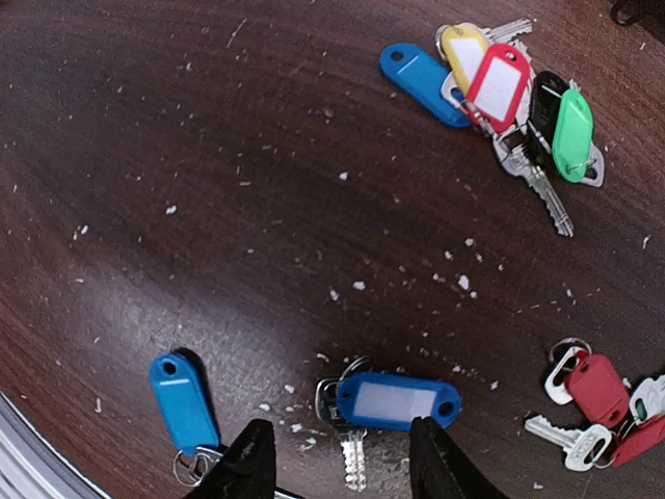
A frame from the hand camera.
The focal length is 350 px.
(1) To move the blue-tagged key at column 375, row 400 onto the spot where the labelled blue tag at column 405, row 62 is, which way and how far in camera left/right, up/down and forward/back? I need it in cm.
Solution: right 1.5 cm, then up 13.3 cm, then forward 1.3 cm
(2) Horizontal direction for moving the blue-tagged key to the green tag at column 574, row 134? (left/right)
Solution: right
(3) relative to the green tag at column 574, row 134, is the blue-tagged key down or up in the photo
Solution: down
